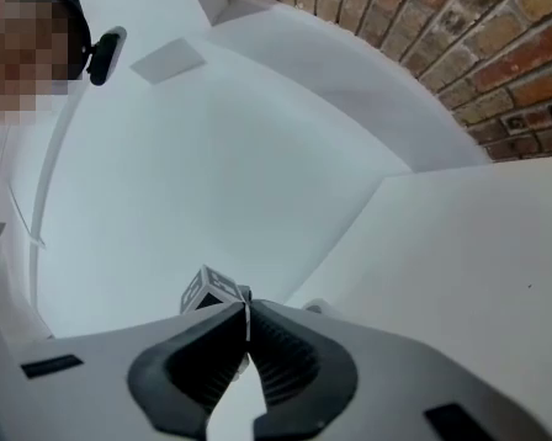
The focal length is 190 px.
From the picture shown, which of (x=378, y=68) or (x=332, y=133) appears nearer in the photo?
(x=378, y=68)

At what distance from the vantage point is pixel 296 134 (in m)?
0.578

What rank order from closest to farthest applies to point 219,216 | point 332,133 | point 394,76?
point 394,76 → point 332,133 → point 219,216

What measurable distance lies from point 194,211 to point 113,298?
706 mm

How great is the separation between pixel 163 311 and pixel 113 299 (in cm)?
33.3

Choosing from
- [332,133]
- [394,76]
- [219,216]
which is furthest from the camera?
[219,216]

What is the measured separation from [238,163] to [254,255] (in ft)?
1.067

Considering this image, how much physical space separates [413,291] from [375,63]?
52.7 centimetres

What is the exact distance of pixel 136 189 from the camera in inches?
24.61

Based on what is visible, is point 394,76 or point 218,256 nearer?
point 394,76

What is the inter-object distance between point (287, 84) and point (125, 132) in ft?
2.289

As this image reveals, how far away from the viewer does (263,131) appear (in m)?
0.582

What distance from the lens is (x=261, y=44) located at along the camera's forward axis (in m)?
0.390

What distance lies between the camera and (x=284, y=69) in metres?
0.401

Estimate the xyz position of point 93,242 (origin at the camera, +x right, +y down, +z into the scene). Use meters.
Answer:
(-0.917, 0.121, 0.672)

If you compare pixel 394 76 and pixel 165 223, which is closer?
pixel 394 76

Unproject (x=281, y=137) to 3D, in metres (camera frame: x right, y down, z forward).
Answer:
(0.023, -0.273, 0.582)

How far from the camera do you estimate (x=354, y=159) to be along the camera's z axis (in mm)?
575

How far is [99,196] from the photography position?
0.636 metres

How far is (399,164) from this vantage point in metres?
0.441

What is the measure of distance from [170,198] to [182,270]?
0.945 feet

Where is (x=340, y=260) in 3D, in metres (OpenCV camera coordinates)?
(0.178, 0.109, 0.503)

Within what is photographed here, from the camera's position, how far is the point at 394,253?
33.0cm
